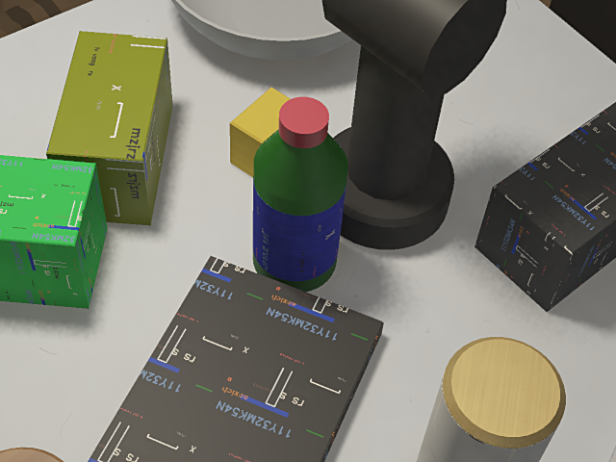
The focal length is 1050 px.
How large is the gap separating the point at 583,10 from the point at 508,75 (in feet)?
1.836

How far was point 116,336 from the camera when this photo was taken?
701 mm

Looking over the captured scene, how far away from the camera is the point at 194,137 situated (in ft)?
2.652

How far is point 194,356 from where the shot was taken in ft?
2.223

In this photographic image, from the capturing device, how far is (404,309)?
72.4cm

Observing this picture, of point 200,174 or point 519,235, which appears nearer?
point 519,235

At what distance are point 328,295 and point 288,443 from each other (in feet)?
0.403

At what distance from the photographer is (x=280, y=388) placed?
2.188 ft

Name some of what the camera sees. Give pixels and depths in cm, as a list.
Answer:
- bottle (298, 197): 64.4 cm
- box (117, 118): 71.8 cm

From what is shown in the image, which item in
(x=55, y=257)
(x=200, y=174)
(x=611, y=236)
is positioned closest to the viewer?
(x=55, y=257)

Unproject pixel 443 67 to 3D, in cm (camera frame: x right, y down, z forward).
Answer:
(7.9, -9.5, 61.4)

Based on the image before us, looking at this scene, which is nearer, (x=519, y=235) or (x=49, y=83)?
(x=519, y=235)

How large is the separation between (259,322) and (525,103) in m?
0.305

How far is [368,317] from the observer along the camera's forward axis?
0.701 metres

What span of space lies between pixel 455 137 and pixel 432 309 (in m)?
0.162

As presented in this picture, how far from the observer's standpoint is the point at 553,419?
1.788 feet

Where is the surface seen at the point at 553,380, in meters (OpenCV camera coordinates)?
(0.131, 0.080, 0.558)

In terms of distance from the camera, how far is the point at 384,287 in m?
0.735
